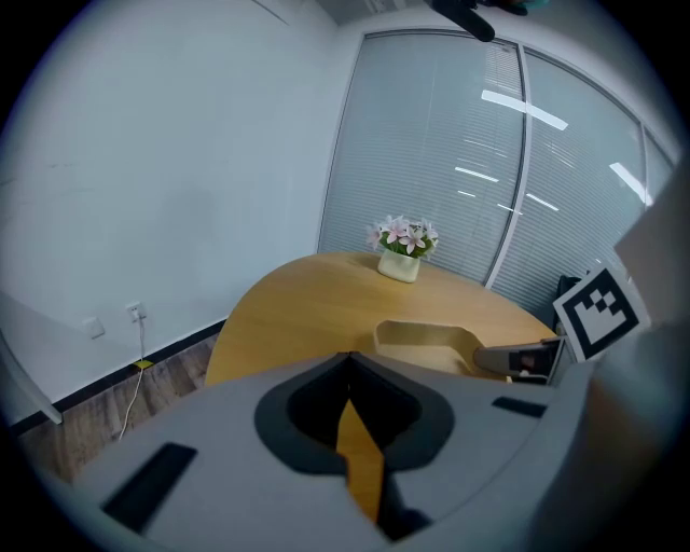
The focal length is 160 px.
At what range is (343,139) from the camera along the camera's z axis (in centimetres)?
84.0

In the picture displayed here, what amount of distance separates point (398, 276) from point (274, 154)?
95.2cm

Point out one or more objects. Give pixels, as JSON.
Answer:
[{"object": "socket", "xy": [135, 313]}]

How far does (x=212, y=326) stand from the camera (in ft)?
2.888

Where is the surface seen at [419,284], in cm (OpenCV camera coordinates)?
(22.4, 2.8, 47.1)

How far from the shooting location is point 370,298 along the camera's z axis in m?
0.331

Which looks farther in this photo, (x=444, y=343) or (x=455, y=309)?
(x=455, y=309)

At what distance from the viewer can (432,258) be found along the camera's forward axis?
81.3 cm

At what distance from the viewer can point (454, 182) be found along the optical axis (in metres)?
0.665

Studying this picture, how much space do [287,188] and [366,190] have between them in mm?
497

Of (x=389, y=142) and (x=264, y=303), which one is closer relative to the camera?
(x=264, y=303)

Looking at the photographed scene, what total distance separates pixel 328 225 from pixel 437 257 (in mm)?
692

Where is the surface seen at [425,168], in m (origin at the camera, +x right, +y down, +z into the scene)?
(0.410, -0.554, 0.708)

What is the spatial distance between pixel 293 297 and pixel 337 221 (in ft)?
2.711

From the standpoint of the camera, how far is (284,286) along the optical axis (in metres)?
0.302

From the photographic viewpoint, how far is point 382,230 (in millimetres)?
427

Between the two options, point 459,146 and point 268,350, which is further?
point 459,146

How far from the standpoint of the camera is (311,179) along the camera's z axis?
0.970m
